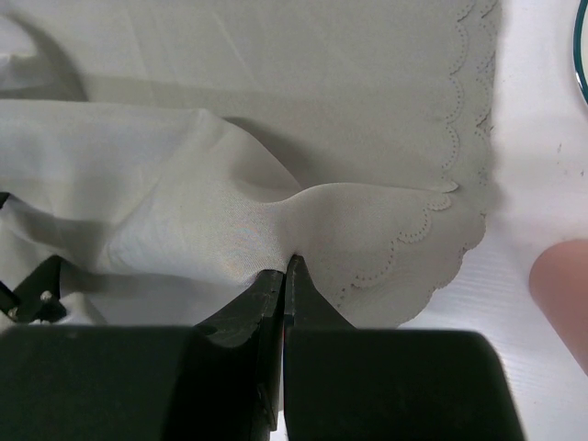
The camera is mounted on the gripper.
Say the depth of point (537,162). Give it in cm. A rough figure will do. 25 cm
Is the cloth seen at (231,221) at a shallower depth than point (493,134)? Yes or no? yes
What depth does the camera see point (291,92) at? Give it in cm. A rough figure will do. 28 cm
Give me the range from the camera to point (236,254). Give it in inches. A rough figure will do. 6 in
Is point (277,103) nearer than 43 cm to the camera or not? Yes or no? yes
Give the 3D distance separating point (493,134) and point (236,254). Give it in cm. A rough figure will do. 20 cm
